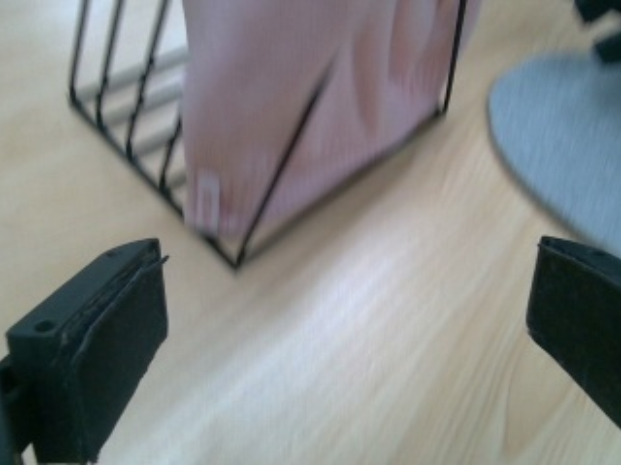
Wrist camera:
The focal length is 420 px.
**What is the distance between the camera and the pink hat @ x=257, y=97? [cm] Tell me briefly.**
Depth: 15.1 centimetres.

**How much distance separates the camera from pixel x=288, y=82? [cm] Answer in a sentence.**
Its depth is about 14.7 centimetres.

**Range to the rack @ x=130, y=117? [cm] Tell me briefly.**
Approximately 25.1 centimetres.

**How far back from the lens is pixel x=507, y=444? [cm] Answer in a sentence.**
Pixel x=507, y=444 sits about 17.6 centimetres away.

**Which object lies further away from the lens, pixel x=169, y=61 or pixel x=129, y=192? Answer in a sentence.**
Pixel x=169, y=61, it's more distant.

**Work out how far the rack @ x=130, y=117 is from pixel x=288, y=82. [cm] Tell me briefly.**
14.5 centimetres or so.

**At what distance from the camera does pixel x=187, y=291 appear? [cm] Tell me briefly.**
19.6 centimetres from the camera.

